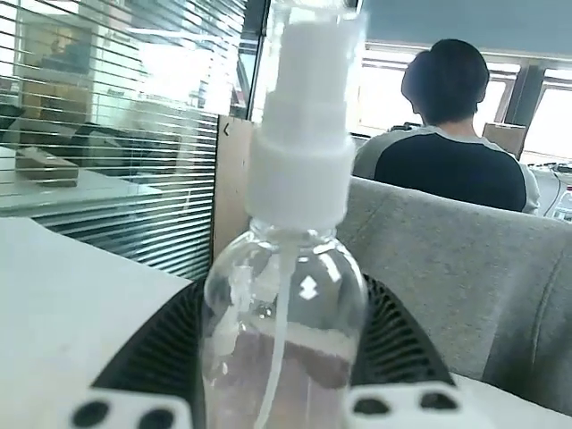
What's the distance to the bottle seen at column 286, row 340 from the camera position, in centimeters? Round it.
10
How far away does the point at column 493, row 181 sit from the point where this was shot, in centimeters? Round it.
83
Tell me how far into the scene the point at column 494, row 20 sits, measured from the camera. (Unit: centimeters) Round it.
204
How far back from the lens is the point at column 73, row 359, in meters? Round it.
0.40
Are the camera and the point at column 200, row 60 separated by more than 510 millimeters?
yes
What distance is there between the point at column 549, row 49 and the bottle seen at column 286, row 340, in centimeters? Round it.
241
